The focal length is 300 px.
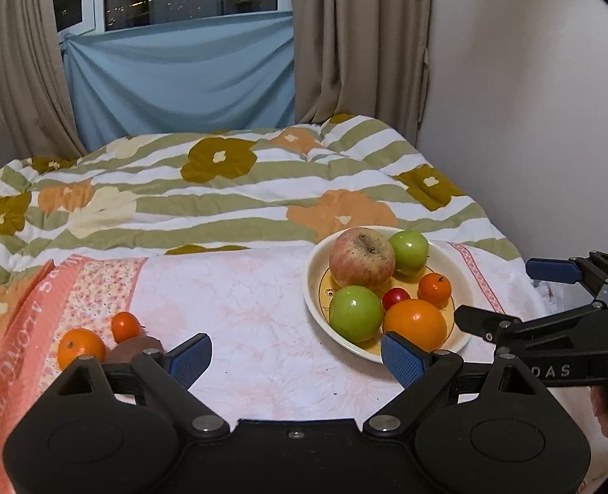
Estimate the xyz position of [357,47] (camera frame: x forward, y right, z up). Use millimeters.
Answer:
(1031, 224, 833)

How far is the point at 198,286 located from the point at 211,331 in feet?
0.227

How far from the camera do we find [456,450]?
0.148 ft

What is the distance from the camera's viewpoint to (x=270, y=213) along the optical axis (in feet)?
2.477

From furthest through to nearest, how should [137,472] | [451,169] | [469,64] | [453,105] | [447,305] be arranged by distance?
[451,169] > [453,105] > [469,64] > [447,305] > [137,472]

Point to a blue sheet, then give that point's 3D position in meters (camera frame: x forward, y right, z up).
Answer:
(181, 82), at (1.210, -0.582, 0.806)

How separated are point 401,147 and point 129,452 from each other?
114.9 centimetres

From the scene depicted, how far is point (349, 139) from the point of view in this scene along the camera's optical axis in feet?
3.635

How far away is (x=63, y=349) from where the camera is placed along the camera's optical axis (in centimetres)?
20.9

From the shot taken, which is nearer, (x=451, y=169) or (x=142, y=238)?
(x=142, y=238)

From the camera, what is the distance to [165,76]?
3.834 feet

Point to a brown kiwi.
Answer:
(133,349)

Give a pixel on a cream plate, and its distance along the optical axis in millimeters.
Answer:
(313,271), 329 millimeters

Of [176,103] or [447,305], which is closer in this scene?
[447,305]

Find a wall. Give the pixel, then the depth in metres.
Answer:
(522, 130), 0.760 metres

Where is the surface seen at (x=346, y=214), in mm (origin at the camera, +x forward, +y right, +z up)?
(769, 109, 84)

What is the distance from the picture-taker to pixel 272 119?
1442mm

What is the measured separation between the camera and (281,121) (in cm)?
145.9

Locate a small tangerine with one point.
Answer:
(125, 327)

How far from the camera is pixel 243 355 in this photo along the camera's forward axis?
0.274 m

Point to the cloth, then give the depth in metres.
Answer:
(241, 312), 0.314 metres

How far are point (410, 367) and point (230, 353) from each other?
0.210 metres

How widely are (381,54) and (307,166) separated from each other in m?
0.760
